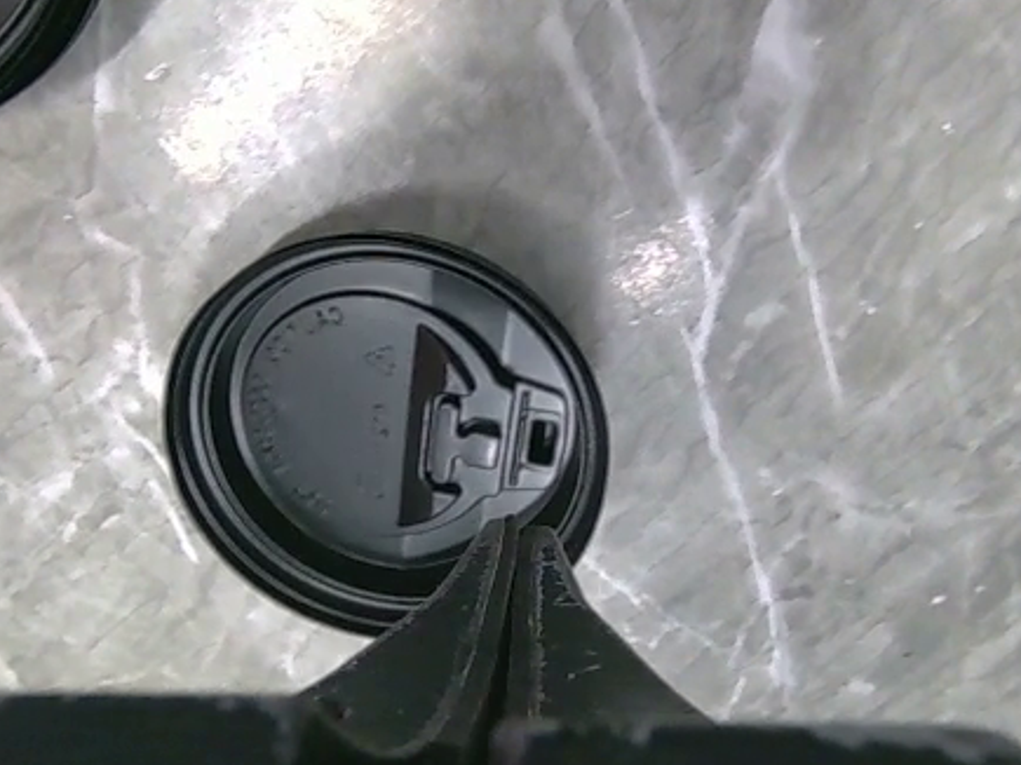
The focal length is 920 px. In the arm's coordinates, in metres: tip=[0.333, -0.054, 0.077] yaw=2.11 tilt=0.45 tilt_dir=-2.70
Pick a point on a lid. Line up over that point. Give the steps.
Lid: pixel (379, 395)
Where the gripper would land: (523, 412)
Offset right in the picture ≈ -0.031 m
Offset up in the picture ≈ 0.005 m
Picture right, in the arm's axes = (cos(yaw), sin(yaw)) = (cos(2.11), sin(2.11)) = (-0.513, 0.858)
Picture up, in the arm's axes = (-sin(yaw), cos(yaw)) = (-0.858, -0.513)
Move = offset right × picture right + offset up × picture up = -0.031 × (-0.513, 0.858) + 0.005 × (-0.858, -0.513) = (0.012, -0.029) m
New position = tip + move = (0.333, -0.054) + (0.012, -0.029) = (0.345, -0.083) m
Length of the move = √(0.012² + (-0.029)²) = 0.031 m
Lined up before the move (within 0.02 m)? 0.031 ≥ 0.02, so no
